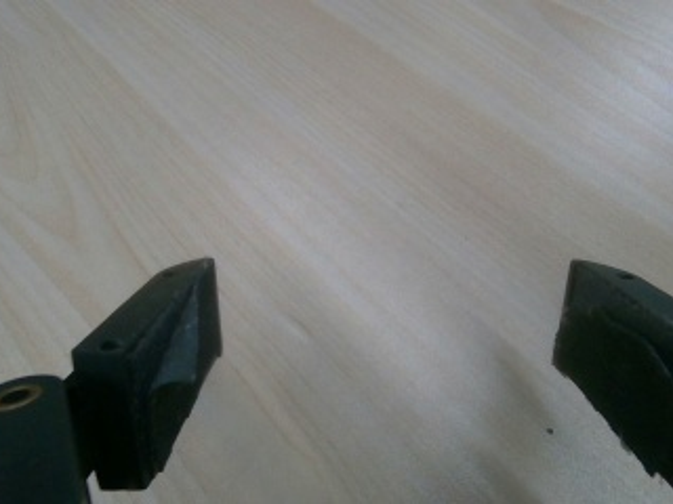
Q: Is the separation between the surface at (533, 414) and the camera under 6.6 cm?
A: no
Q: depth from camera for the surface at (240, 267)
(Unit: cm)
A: Approximately 14 cm.
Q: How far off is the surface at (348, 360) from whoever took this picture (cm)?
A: I'd say 12 cm.
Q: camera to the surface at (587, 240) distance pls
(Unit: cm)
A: Close to 13 cm.
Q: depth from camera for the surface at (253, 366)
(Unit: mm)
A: The depth is 122 mm.
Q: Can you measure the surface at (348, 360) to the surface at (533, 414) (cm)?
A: Estimated: 5 cm.
